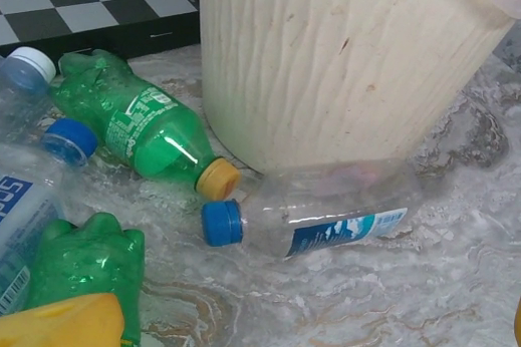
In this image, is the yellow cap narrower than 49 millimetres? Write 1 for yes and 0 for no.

1

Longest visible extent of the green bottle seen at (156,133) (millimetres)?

158 millimetres.

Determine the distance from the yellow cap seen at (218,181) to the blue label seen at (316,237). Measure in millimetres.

79 millimetres.

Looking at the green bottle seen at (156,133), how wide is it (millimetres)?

57 millimetres.

